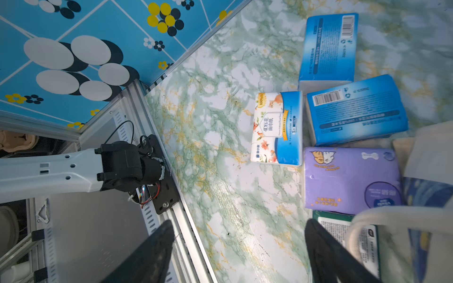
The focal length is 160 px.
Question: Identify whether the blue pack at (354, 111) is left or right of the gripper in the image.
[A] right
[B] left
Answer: [A]

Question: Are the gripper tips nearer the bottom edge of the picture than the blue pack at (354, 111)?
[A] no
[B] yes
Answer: [B]

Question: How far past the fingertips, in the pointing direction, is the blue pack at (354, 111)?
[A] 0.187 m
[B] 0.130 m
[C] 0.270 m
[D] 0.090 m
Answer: [A]

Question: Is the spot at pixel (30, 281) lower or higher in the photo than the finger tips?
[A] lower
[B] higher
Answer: [A]

